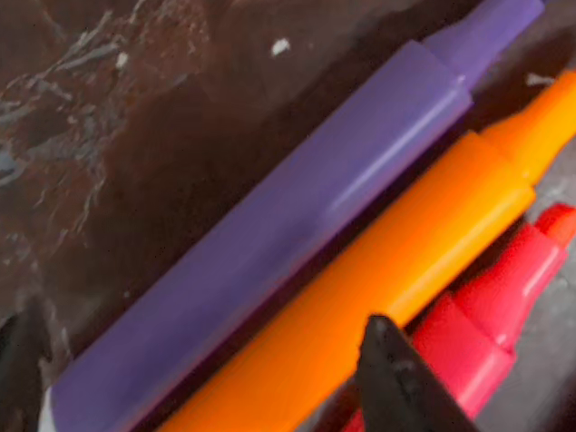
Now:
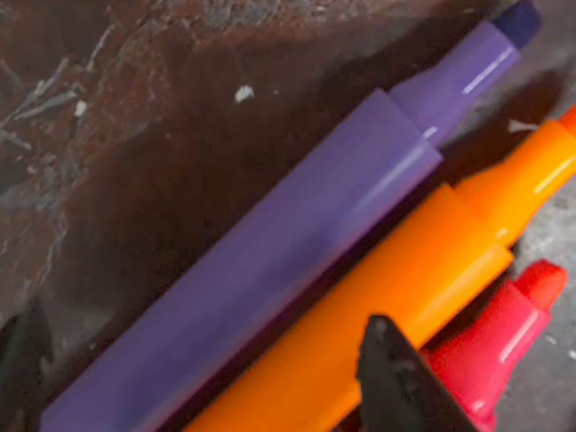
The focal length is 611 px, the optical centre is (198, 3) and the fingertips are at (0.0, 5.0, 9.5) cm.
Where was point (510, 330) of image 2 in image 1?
[532, 267]
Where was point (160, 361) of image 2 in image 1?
[196, 303]
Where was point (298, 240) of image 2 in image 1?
[332, 184]
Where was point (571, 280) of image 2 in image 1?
out of view
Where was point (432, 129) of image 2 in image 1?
[462, 76]
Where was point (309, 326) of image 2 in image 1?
[340, 269]
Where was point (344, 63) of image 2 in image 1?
[376, 18]
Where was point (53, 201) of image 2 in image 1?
[91, 151]
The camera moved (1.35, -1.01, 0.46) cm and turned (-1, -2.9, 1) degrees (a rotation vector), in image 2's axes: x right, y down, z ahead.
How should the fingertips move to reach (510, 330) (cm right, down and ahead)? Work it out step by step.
Same point in image 1: (532, 267)
Lens distortion: small
Without the rotation = (532, 267) rotated by (1, 2.9, -1) degrees = (575, 256)
Shift in y = 256 - 330 = -74 px
Pixels from centre = 256 - 3 = 253 px
Depth = (focal length * move down - pixels from centre * move ahead) / shift = (611 * (-1.01) - 253 * 0.46) / (-74) = (-617.11 - 116.38) / (-74) = -733.49 / (-74) = 9.9 cm
Right of the camera ≈ 5.1 cm
Down from the camera ≈ 5.0 cm
Offset = (right, down, depth) - fingertips = (5.1, 5.0, 9.9) - (0.0, 5.0, 9.5) = (5.1, 0.0, 0.4) cm
Is that point where the fingertips would close? no
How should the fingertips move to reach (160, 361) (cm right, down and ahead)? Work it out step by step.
Same point in image 1: (196, 303)
Lens distortion: small
Without the rotation = (196, 303) rotated by (1, 2.9, -1) degrees = (232, 290)
Shift in x = 232 - 160 = 72 px
Pixels from centre = 232 - 198 = 34 px
Depth = (focal length * move right - pixels from centre * move ahead) / shift = (611 * 1.35 - 34 * 0.46) / 72 = (824.85 - 15.64) / 72 = 809.21 / 72 = 11.2 cm
Right of the camera ≈ -0.7 cm
Down from the camera ≈ 6.1 cm
Offset = (right, down, depth) - fingertips = (-0.7, 6.1, 11.2) - (0.0, 5.0, 9.5) = (-0.7, 1.1, 1.7) cm
Is that point where the fingertips would close? maybe
